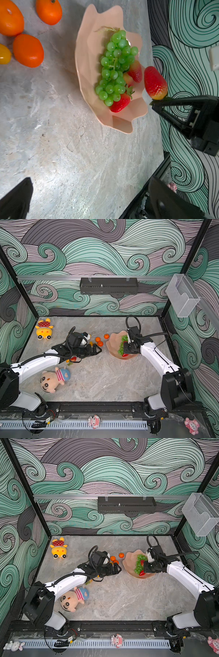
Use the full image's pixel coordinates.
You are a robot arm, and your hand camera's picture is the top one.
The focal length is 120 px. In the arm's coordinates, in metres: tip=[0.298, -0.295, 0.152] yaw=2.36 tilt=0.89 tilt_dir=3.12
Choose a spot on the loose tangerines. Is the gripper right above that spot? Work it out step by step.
Loose tangerines: at (5, 17)
Spot straight below the gripper: (33, 152)
Gap right in the image ≈ -0.051 m
Gap up in the image ≈ 0.169 m
Image right, in the arm's axes = (cos(yaw), sin(yaw)) = (cos(2.36), sin(2.36)) = (-0.710, 0.704)
Image up, in the arm's axes = (-sin(yaw), cos(yaw)) = (-0.704, -0.710)
Move = gap right * image right + gap up * image up = -0.051 * (-0.710, 0.704) + 0.169 * (-0.704, -0.710) = (-0.083, -0.156) m
Target = tip + move = (0.298, -0.295) + (-0.083, -0.156) = (0.215, -0.451) m
Length of the move = sqrt((-0.083)^2 + (-0.156)^2) = 0.177 m
Lined up (within 0.02 m)? 0.177 >= 0.02, so no
